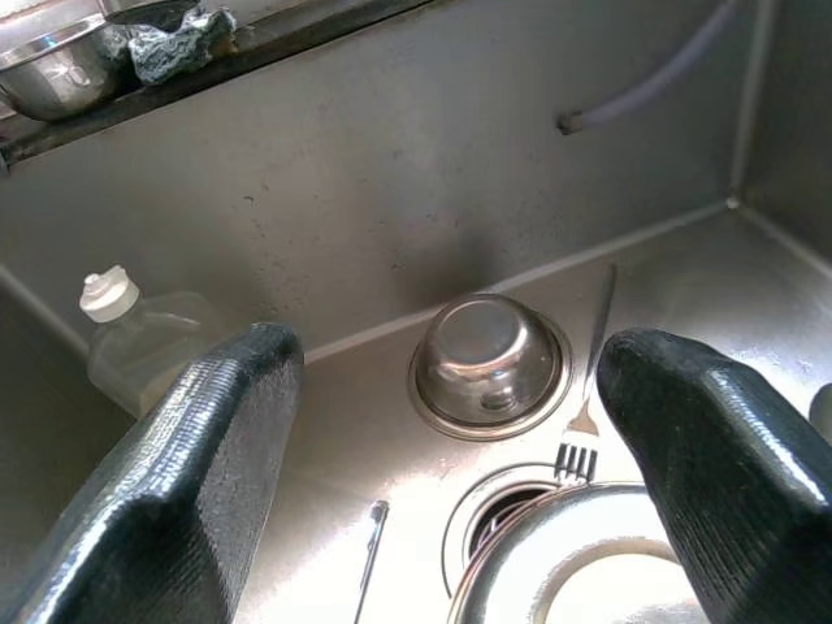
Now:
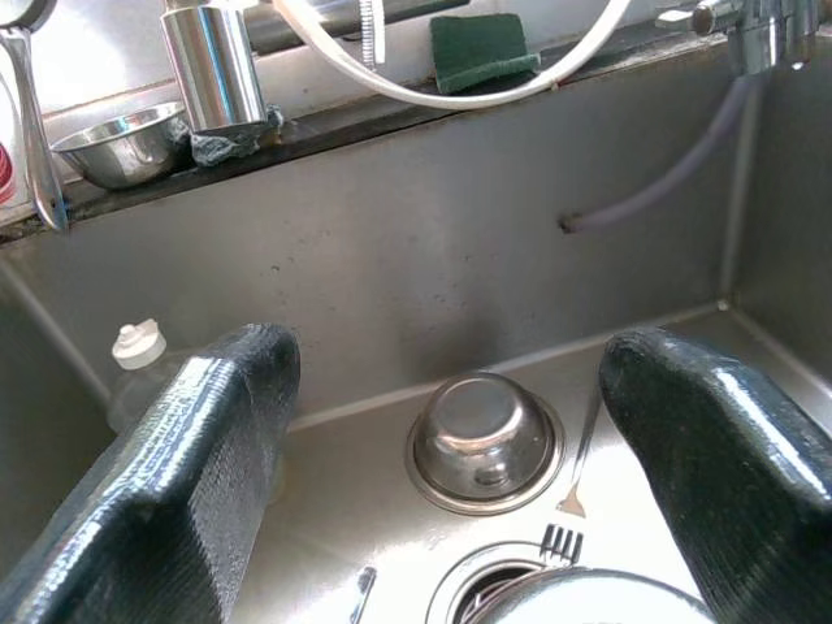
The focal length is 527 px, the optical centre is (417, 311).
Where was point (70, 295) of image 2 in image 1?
[26, 247]
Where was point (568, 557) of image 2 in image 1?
[583, 475]
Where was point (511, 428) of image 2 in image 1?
[516, 350]
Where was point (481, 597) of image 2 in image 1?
[497, 521]
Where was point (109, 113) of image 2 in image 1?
[33, 31]
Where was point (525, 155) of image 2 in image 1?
[516, 46]
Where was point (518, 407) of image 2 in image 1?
[522, 328]
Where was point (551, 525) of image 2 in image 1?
[564, 445]
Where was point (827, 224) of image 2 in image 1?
out of view
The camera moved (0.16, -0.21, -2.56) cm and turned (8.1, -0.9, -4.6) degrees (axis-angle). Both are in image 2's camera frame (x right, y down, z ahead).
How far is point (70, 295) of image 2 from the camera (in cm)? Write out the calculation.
Same point in image 1: (26, 247)
Lens distortion: small
Corrected for the turn = (26, 247) rotated by (-8.1, 0.9, 4.6) degrees = (46, 292)
Parallax in x = 46 − 70 = -24 px
Pixels from centre = 46 − 417 = -371 px
Depth = (focal length × move right − pixels from centre × move ahead) / parallax = (527 × 0.16 − (-371) × (-2.56)) / (-24) = (84.32 − 949.76) / (-24) = -865.44 / (-24) = 36.1 cm
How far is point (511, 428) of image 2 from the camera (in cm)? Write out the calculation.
Same point in image 1: (516, 350)
Lens distortion: small
Corrected for the turn = (516, 350) rotated by (-8.1, 0.9, 4.6) degrees = (520, 435)
Parallax in x = 520 − 511 = 9 px, too small to triangulate
Depth by eye ≈ 36.6 cm
